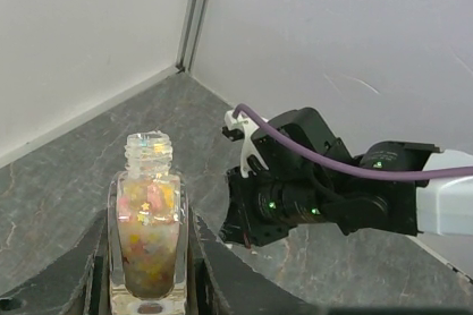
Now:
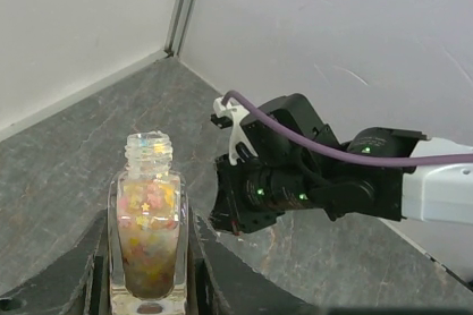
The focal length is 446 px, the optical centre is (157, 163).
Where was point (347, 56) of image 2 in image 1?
[357, 65]
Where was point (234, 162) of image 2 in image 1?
[245, 175]
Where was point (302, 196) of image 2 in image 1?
[314, 211]
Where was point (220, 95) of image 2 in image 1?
[231, 108]
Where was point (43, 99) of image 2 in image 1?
[57, 117]
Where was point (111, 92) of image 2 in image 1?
[124, 109]
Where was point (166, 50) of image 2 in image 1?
[177, 66]
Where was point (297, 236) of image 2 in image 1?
[312, 248]
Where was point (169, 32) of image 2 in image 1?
[180, 48]
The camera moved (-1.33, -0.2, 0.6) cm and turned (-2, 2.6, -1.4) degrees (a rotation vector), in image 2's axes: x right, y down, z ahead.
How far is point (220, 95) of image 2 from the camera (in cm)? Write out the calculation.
Same point in image 1: (231, 108)
Lens distortion: small
Without the rotation = (231, 108) rotated by (2, -2.6, 1.4) degrees = (212, 94)
Shift in x = 212 - 220 = -8 px, too small to triangulate
Estimated depth ≈ 89.9 cm
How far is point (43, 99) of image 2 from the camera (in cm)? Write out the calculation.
Same point in image 1: (57, 117)
Lens distortion: small
Without the rotation = (57, 117) rotated by (2, -2.6, 1.4) degrees = (36, 98)
Shift in x = 36 - 43 = -7 px, too small to triangulate
Estimated depth ≈ 78.5 cm
